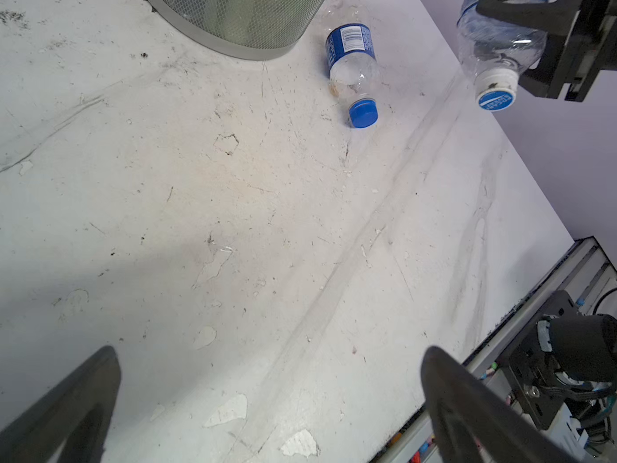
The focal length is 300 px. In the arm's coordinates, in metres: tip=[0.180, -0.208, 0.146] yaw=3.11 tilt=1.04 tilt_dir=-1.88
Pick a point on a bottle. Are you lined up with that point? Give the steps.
Bottle: pixel (353, 67)
Where the gripper would land, going straight down: (186, 371)
Offset right in the picture ≈ 0.142 m
Offset up in the picture ≈ 0.290 m
Picture right, in the arm's axes = (cos(yaw), sin(yaw)) = (cos(3.11), sin(3.11)) = (-1.000, 0.032)
Picture up, in the arm's axes = (-sin(yaw), cos(yaw)) = (-0.032, -1.000)
Move = offset right × picture right + offset up × picture up = 0.142 × (-1.000, 0.032) + 0.290 × (-0.032, -1.000) = (-0.151, -0.285) m
Goal = tip + move = (0.180, -0.208) + (-0.151, -0.285) = (0.029, -0.493) m
Length of the move = √((-0.151)² + (-0.285)²) = 0.323 m
Lined up (within 0.02 m)? 0.323 ≥ 0.02, so no
